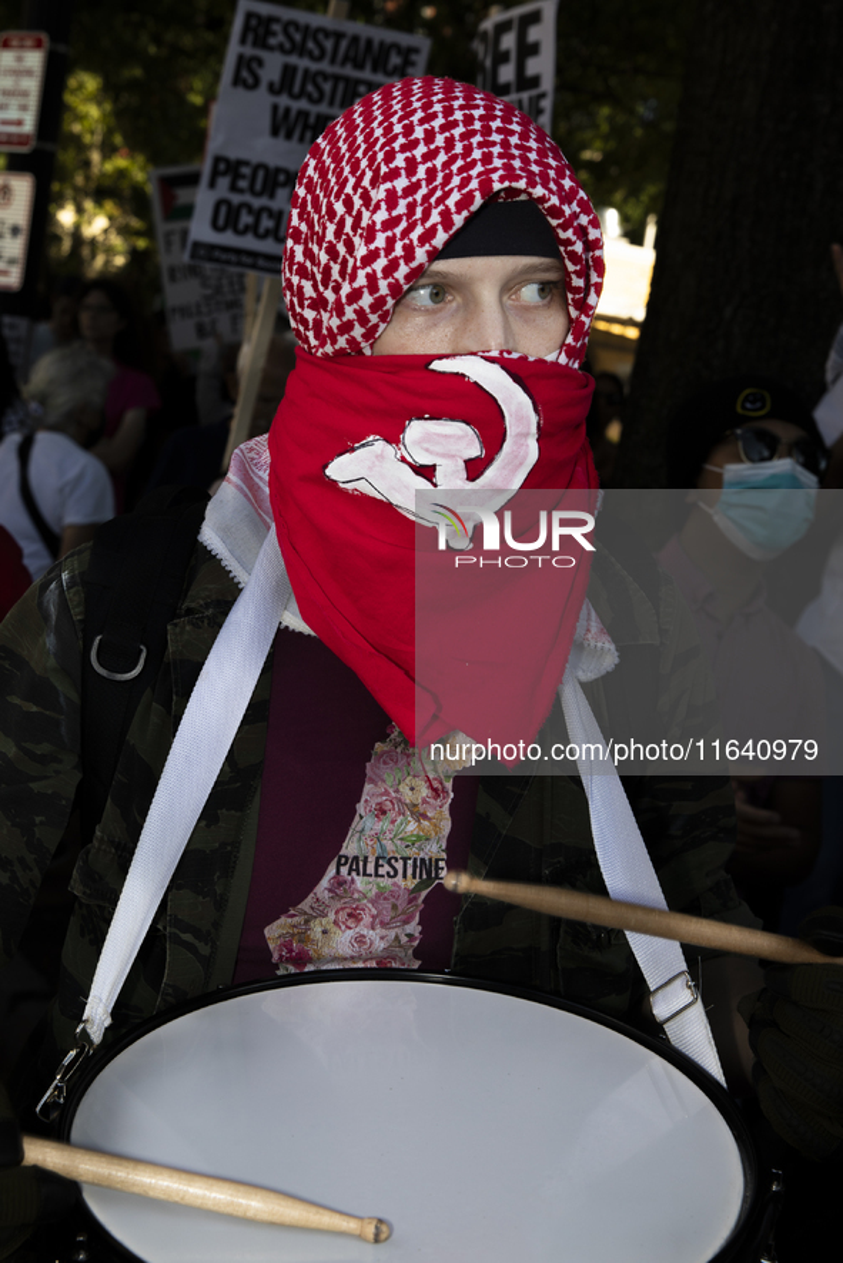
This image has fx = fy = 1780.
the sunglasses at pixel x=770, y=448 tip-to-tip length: 0.13 metres
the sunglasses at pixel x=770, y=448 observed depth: 2.24 metres
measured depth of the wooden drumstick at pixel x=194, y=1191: 1.17 metres
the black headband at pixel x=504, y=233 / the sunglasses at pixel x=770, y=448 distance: 0.92 metres
